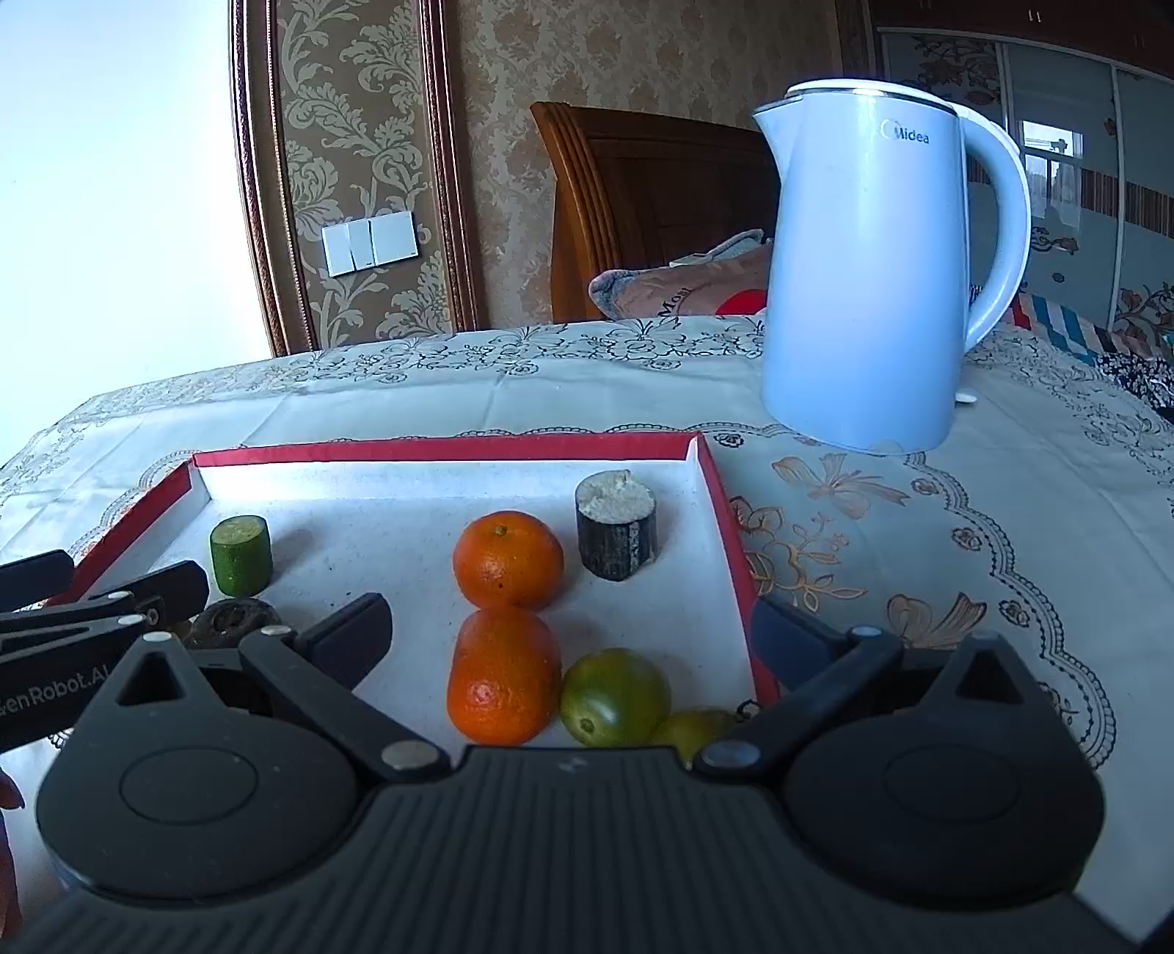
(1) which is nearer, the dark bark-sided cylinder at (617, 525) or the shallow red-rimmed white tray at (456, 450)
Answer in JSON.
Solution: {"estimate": "dark bark-sided cylinder"}
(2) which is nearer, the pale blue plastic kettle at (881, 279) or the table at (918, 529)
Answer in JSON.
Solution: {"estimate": "table"}
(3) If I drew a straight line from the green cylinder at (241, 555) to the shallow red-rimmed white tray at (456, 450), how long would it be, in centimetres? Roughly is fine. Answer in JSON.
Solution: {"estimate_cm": 12}
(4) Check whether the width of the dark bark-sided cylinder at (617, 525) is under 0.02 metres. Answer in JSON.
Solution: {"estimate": false}
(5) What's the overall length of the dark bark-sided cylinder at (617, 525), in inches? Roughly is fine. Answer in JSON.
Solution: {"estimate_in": 2}
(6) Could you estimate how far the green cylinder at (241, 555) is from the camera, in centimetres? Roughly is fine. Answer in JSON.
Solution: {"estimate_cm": 22}
